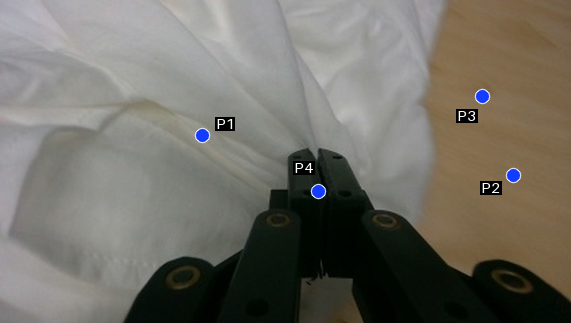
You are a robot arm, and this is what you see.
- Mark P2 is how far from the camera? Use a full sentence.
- From the viewpoint of this photo, mark P2 is 0.153 meters away.
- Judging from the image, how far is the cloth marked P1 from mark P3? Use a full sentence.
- Measured point to point, the cloth marked P1 and mark P3 are 0.161 meters apart.
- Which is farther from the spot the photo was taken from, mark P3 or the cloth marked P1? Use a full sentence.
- Of the two, mark P3 and the cloth marked P1, the farther is mark P3.
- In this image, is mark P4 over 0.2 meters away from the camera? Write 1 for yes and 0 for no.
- 0
